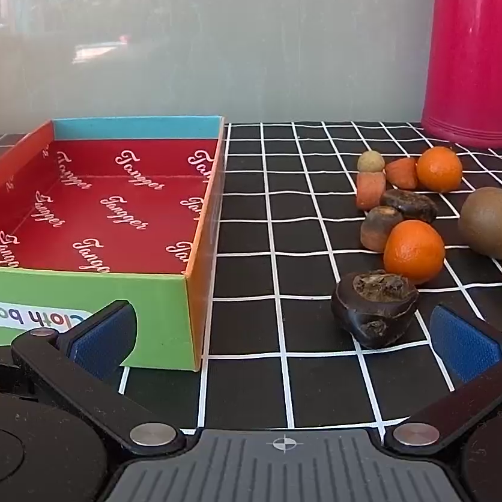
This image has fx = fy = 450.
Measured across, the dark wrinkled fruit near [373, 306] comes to 43 millimetres.
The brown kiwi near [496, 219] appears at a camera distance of 280 millimetres.
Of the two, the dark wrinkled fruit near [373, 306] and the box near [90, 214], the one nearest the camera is the dark wrinkled fruit.
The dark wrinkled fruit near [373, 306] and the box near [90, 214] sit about 239 millimetres from each other.
